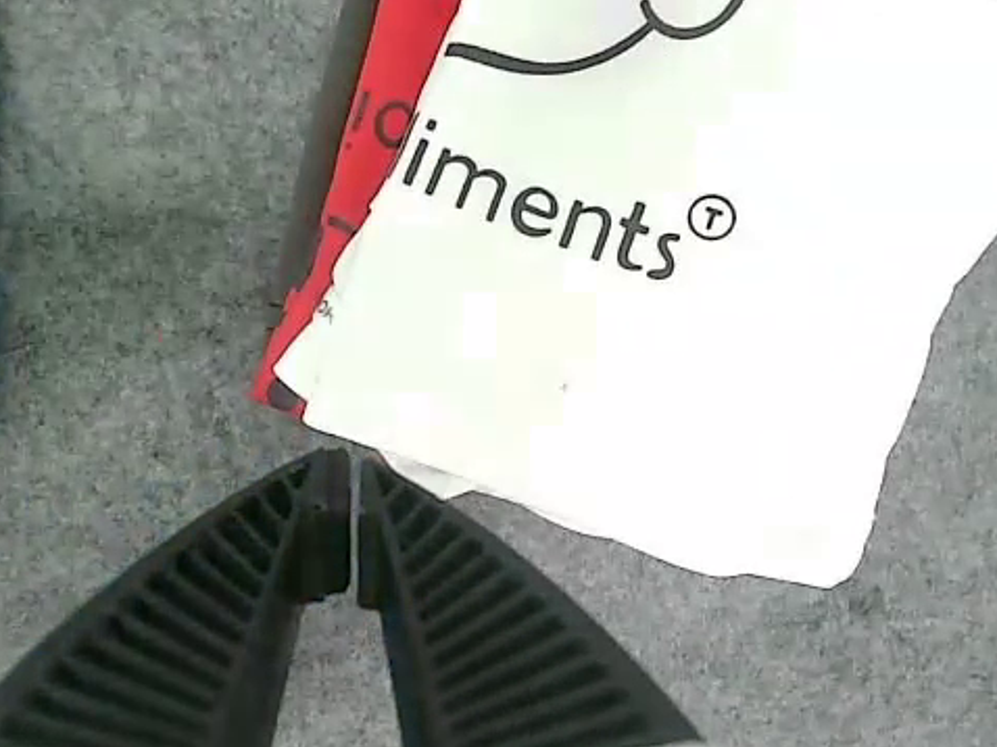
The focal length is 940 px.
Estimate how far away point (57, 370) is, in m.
0.267
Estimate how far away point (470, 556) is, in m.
0.111
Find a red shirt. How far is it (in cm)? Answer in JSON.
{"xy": [401, 76], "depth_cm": 24.8}
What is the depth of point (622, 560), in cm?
30.2
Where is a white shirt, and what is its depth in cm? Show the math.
Position in the image: (710, 243)
Edges: (422, 95), (928, 337)
Size in the image = √((928 − 422)² + (337 − 95)²) = 561 px
True size ≈ 13.9 cm
Distance from the camera = focal length × true size ÷ size in the image = 940 × 13.9 ÷ 561 = 23.3 cm
